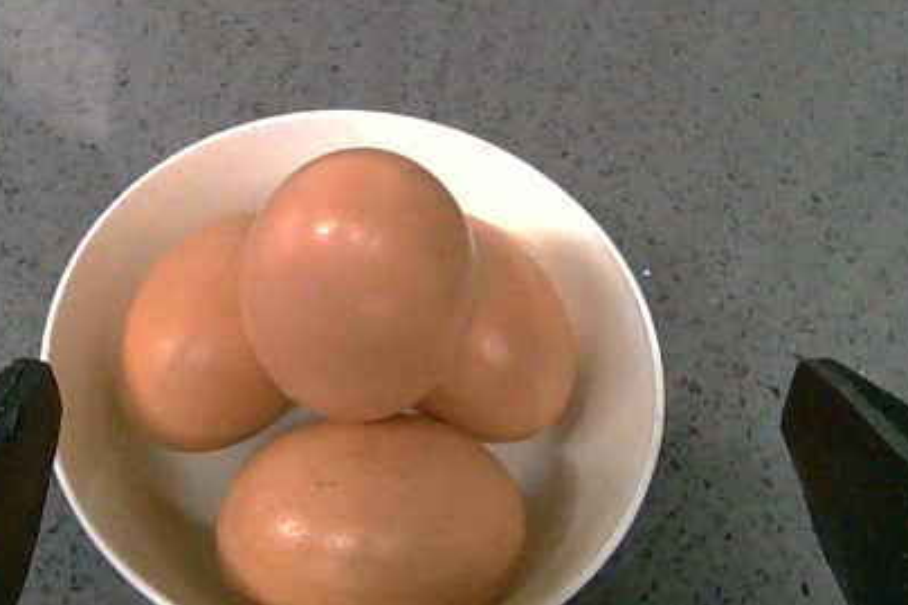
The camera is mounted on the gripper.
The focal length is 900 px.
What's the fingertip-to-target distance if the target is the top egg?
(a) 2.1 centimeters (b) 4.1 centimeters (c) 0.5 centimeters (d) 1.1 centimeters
b
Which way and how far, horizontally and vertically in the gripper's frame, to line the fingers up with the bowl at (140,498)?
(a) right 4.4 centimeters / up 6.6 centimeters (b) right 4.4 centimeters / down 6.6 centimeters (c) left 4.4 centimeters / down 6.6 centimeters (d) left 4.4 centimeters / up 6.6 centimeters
c
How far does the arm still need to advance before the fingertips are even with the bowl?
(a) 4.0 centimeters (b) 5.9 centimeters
a
